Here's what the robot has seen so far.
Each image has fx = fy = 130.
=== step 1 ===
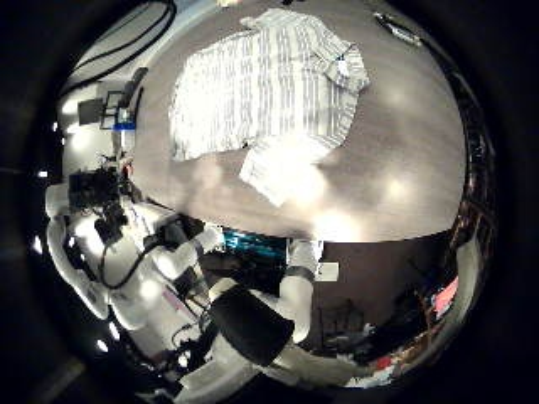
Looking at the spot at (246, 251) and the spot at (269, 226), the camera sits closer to the spot at (269, 226).
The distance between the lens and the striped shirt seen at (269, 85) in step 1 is 26.8 cm.
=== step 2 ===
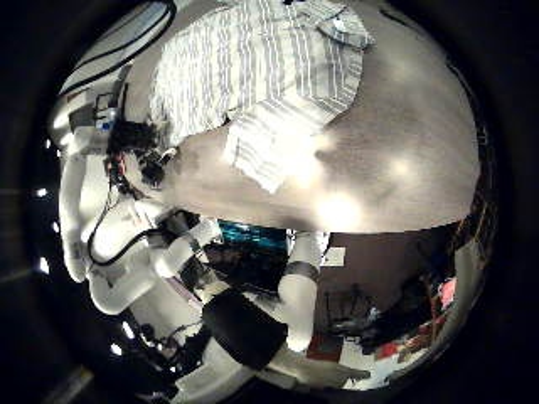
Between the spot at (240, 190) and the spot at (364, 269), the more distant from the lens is the spot at (364, 269).
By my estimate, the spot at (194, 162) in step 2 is 36.1 cm from the camera.
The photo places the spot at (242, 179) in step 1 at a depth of 38.6 cm.
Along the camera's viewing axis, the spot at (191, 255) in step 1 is 45.7 cm out.
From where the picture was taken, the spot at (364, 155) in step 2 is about 18.8 cm away.
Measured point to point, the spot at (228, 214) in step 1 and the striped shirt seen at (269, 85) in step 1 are 43.2 cm apart.
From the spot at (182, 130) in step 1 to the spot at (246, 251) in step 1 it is 61.1 cm.
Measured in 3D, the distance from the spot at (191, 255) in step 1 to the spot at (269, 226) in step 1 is 36.2 cm.
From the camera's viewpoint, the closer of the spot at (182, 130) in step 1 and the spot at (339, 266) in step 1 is the spot at (182, 130) in step 1.
